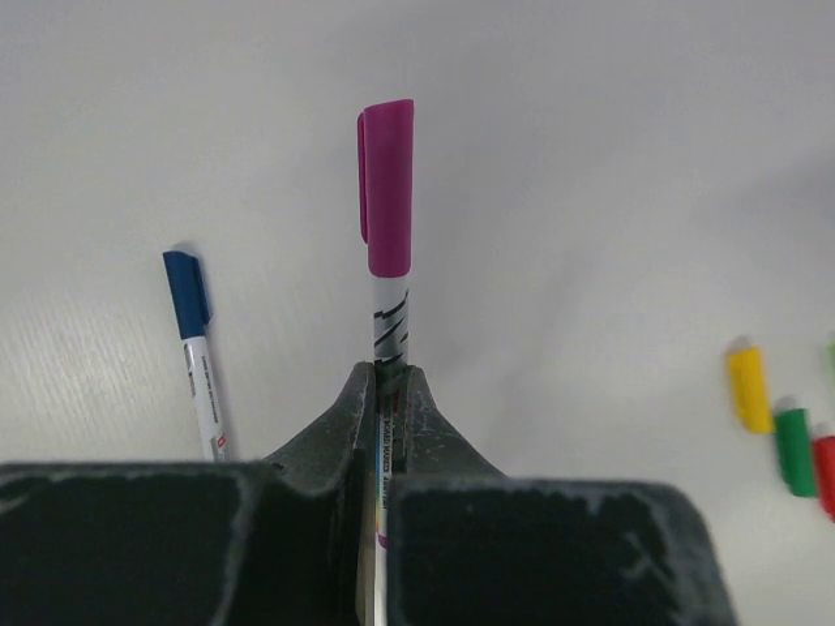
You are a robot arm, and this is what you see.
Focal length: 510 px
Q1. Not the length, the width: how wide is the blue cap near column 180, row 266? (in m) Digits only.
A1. 0.014

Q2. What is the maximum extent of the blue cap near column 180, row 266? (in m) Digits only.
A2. 0.040

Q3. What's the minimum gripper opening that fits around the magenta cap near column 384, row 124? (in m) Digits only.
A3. 0.012

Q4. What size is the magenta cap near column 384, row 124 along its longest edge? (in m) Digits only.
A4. 0.040

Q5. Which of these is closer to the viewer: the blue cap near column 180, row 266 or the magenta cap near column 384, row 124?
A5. magenta cap

